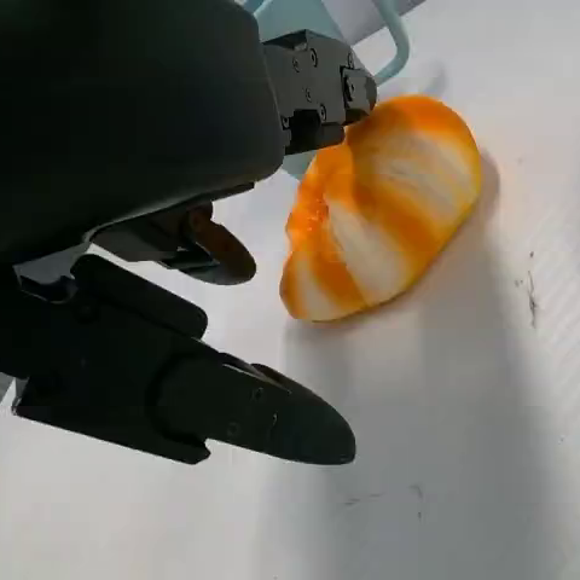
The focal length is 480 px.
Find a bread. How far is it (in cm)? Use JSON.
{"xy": [386, 209], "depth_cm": 17.2}
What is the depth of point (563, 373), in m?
0.129
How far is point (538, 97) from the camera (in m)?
0.210
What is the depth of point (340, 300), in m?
0.186
